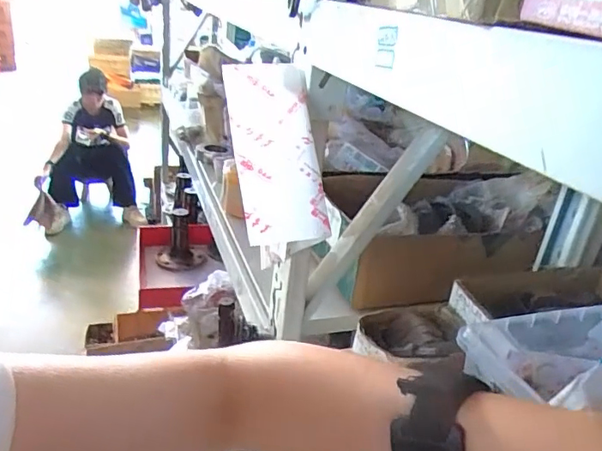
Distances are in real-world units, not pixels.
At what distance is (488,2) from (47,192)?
261.3cm

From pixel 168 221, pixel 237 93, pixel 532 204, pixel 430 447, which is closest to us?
pixel 430 447

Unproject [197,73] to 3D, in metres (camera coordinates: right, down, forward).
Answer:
(-0.223, -0.328, 1.114)

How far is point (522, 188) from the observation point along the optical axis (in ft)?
2.415

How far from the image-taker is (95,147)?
8.709ft

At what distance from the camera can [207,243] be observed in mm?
1462

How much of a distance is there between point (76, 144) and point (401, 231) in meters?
2.312

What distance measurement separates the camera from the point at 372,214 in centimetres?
55.7

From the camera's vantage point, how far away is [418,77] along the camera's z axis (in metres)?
0.400

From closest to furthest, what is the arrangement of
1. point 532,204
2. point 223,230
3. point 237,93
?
point 237,93
point 532,204
point 223,230

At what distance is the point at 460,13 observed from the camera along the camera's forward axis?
234 millimetres

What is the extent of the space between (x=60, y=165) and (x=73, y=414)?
265.4cm

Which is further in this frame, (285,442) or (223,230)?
(223,230)

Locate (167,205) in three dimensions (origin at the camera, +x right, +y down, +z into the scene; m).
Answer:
(-0.431, -0.065, 1.670)

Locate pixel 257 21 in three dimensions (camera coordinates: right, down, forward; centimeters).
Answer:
(-5.1, -23.9, 60.7)

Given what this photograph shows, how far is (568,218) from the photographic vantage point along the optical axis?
0.660 metres

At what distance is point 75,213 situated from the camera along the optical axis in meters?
2.713

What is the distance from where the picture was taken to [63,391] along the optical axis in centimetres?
25.2

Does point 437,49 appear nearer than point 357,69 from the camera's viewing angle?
Yes

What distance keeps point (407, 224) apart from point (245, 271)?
23.7 centimetres

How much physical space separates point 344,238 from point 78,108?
238.1cm

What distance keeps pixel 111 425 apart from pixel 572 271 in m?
0.600

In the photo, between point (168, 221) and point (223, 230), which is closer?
point (223, 230)
